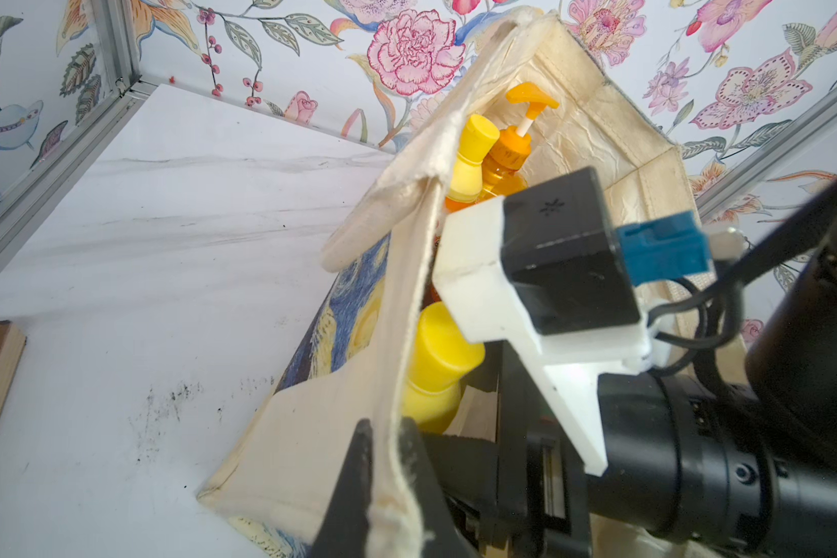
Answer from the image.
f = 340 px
Left or right: where is the yellow-capped bottle seen at (x=438, y=365) relative to the jaws?
Right, no doubt.
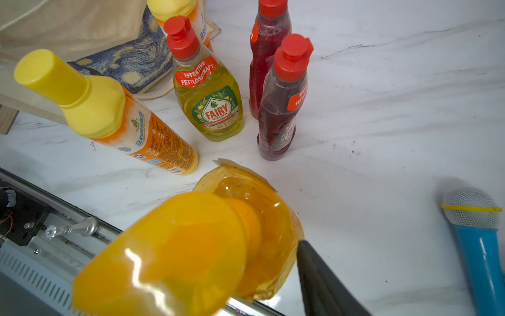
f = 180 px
Left or right: where is the green bottle seen at (x=210, y=100) relative to the jaws?
Left, no doubt.
